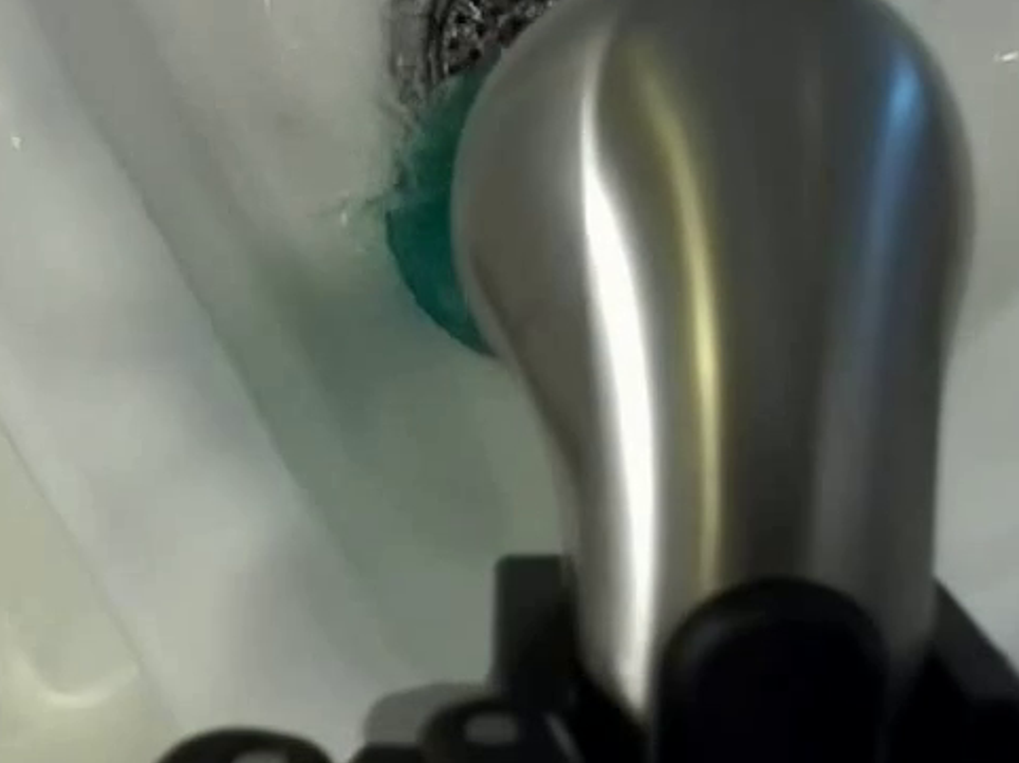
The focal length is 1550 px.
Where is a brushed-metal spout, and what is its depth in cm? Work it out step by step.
Pixel: (724, 246)
Endpoints: (521, 377), (963, 259)
Span in the image = √((963 - 521)² + (377 - 259)²) = 457 px
True span ≈ 4.4 cm
Depth = focal length × true span / span in the image = 1550 × 4.4 / 457 = 14.9 cm
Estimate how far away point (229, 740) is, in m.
0.121
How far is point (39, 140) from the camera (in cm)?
34.1
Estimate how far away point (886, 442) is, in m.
0.142
